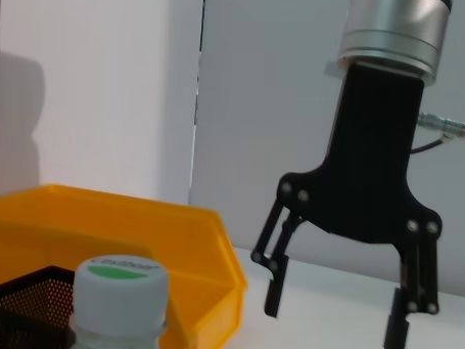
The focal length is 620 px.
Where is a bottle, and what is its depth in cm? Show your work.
Position in the image: (121, 290)
Edge pixels: (74, 302), (167, 302)
Size in pixels = 167 - 74 = 93 px
True size: about 3.1 cm
Depth = focal length * true size / size in pixels = 620 * 3.1 / 93 = 20.7 cm
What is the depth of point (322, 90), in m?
0.86
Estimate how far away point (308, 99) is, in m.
0.87
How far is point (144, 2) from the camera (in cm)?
77.4
